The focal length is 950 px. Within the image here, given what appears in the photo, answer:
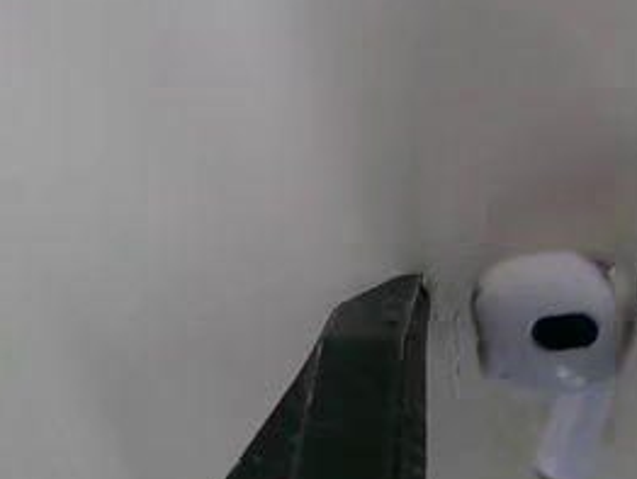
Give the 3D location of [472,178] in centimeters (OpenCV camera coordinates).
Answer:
(1.6, -0.6, 9.6)

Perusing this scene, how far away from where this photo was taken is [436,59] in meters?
0.091

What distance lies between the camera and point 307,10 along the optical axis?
89mm

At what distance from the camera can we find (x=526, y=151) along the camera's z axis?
3.73 inches

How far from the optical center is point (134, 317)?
0.105 meters

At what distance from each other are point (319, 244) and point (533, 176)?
0.077 feet

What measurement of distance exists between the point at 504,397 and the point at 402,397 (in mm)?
33

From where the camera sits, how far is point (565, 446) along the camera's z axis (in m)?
0.101

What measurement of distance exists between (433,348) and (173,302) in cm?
2.8

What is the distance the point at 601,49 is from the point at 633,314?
0.027 m

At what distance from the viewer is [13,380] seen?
110 millimetres

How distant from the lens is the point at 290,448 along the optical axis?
0.233 feet

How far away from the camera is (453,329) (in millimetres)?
105

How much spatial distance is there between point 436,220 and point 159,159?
2.8 centimetres

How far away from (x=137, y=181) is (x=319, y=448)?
40 mm

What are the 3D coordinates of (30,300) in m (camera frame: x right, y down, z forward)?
(-0.030, 0.006, 0.105)

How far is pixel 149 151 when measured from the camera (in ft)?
0.317

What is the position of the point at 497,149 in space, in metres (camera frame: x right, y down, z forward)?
(0.018, -0.009, 0.095)
